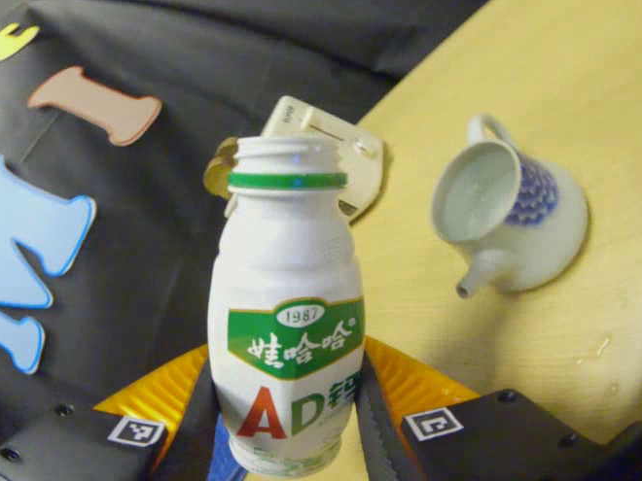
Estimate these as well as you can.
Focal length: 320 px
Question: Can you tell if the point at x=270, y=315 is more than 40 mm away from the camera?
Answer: Yes.

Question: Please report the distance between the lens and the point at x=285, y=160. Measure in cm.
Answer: 7.6 cm.

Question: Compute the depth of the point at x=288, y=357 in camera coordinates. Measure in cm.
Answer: 8.0 cm.

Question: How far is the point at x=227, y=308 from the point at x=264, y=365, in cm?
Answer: 2.2 cm.

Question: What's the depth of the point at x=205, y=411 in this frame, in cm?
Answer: 8.2 cm.

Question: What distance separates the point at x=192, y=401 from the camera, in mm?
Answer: 79 mm.

